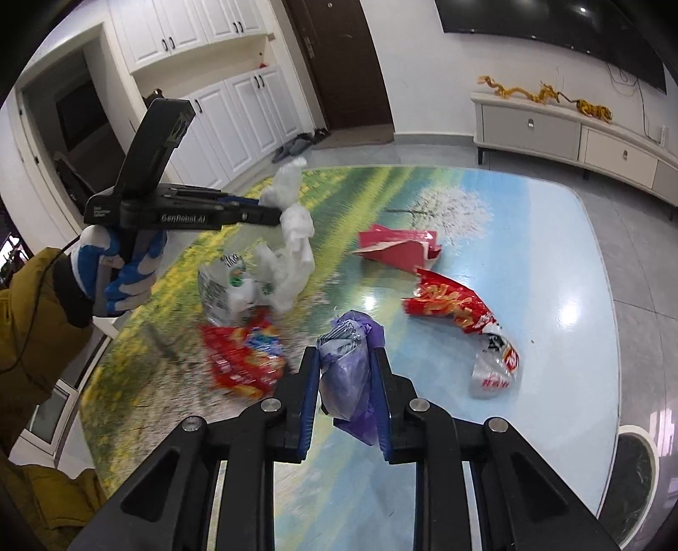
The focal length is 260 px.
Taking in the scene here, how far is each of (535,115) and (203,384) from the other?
1.60 meters

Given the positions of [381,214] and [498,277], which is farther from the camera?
[381,214]

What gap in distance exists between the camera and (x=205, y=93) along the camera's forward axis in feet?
4.39

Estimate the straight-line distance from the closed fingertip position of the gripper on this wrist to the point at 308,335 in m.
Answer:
0.09

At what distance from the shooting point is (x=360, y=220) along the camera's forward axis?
0.30 meters

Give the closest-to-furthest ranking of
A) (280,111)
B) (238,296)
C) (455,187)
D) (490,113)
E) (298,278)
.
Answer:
(238,296), (298,278), (455,187), (490,113), (280,111)

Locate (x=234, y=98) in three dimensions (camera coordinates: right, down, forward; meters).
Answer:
(-0.900, -1.546, 1.573)

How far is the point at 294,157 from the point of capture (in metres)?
2.08

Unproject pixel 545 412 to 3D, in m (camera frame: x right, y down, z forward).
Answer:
(0.128, 0.079, 0.115)

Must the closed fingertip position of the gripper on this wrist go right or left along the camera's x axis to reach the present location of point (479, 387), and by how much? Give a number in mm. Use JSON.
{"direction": "right", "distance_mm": 85}

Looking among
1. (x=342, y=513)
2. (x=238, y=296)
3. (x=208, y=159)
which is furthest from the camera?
(x=208, y=159)

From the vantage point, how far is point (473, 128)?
1.33m

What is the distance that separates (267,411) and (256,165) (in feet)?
7.72

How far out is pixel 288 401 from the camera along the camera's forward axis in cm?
8.2

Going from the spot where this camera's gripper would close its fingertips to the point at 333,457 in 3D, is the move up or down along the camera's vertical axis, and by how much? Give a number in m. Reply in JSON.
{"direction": "down", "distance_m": 0.070}

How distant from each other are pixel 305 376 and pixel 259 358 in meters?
0.09

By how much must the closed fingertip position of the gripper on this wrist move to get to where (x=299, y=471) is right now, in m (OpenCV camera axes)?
(-0.030, 0.082, 0.008)

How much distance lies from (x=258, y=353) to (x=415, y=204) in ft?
0.78

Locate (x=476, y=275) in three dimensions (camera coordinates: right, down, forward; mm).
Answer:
(112, -11, 202)

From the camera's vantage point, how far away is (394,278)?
0.23 metres

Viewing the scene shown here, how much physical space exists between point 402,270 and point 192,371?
222 millimetres

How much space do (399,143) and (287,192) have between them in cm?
183.3

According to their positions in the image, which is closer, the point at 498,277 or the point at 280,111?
the point at 498,277

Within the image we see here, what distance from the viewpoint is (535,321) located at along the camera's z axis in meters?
0.16

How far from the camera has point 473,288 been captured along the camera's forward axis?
0.641ft

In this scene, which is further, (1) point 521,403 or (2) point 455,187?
(2) point 455,187

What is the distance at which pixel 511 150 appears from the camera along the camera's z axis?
1077mm
